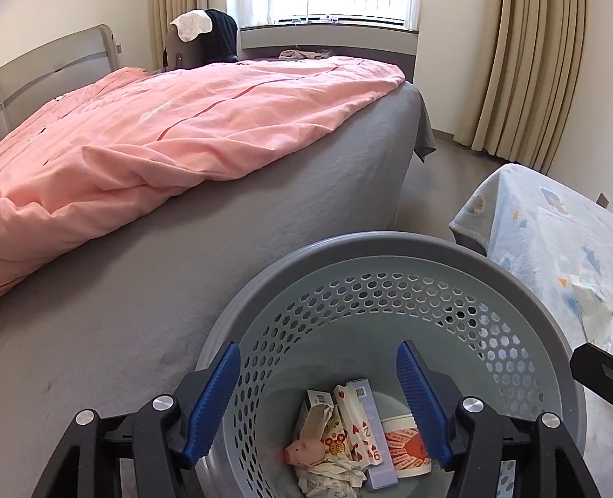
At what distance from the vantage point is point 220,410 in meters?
0.09

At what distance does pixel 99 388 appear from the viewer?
123mm

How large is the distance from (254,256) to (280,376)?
0.12 meters

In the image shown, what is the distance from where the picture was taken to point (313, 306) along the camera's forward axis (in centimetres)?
24.3

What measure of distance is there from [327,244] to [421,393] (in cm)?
14.9

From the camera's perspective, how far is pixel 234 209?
243mm

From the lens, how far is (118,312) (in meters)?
0.16

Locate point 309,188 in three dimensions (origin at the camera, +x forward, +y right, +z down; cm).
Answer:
(29.0, 0.3, -6.2)

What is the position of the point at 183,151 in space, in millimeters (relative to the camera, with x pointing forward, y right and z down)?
(217, -104, -85)

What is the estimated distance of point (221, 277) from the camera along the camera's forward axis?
0.20 meters

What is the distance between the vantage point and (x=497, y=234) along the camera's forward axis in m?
0.37

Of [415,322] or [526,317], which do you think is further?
[415,322]

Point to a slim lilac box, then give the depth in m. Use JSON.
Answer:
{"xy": [380, 468], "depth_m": 0.251}

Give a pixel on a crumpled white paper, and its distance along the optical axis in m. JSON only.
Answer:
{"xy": [331, 480], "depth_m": 0.238}

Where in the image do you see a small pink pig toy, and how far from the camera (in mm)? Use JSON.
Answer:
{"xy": [303, 452], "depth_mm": 264}

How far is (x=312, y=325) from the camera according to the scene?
254 mm

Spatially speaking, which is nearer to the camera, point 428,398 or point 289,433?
point 428,398

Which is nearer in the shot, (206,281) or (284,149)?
(206,281)

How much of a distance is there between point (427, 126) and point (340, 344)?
1.01 m

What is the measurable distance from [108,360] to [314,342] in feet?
0.62
